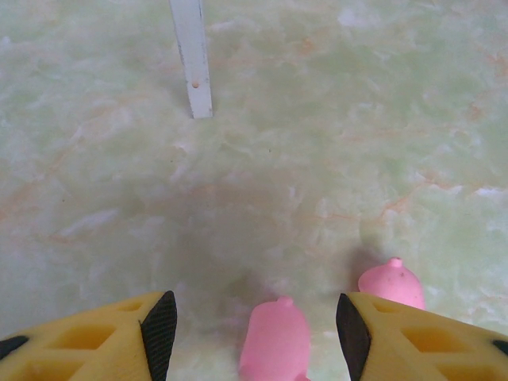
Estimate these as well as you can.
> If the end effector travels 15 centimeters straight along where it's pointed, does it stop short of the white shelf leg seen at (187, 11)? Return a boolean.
False
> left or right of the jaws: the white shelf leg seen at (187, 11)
Left.
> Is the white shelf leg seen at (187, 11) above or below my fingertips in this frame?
Above.
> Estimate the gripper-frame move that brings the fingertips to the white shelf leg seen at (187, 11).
Left 2.7 centimeters, up 7.4 centimeters, forward 6.4 centimeters.
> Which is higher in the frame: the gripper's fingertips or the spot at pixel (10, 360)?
The gripper's fingertips.
